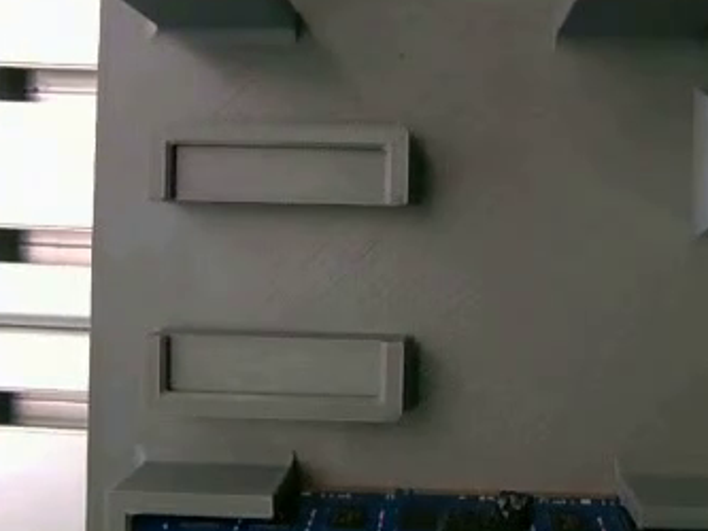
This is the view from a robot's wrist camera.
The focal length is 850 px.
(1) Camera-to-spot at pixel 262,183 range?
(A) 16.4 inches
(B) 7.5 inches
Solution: (B) 7.5 inches
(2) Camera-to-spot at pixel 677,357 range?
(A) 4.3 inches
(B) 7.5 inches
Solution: (B) 7.5 inches
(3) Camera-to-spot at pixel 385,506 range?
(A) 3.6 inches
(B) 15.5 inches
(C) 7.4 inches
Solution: (C) 7.4 inches
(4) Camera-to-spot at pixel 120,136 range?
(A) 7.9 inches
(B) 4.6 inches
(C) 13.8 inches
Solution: (A) 7.9 inches
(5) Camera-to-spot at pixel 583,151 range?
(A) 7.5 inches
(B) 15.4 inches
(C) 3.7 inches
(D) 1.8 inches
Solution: (A) 7.5 inches
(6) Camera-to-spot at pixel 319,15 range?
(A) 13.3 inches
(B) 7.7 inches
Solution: (B) 7.7 inches
